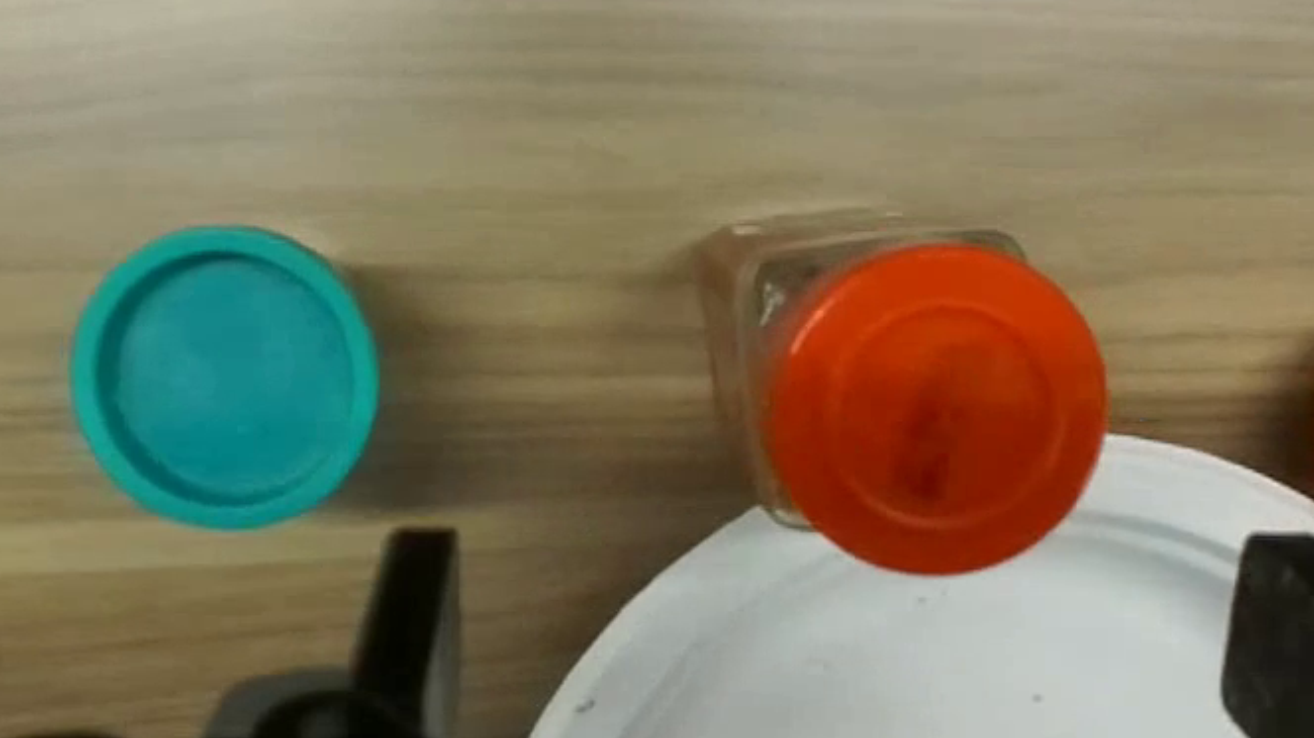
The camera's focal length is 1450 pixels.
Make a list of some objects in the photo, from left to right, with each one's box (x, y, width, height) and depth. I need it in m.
- teal round container: [71, 228, 309, 300], 0.245 m
- red-orange object: [764, 243, 342, 331], 0.185 m

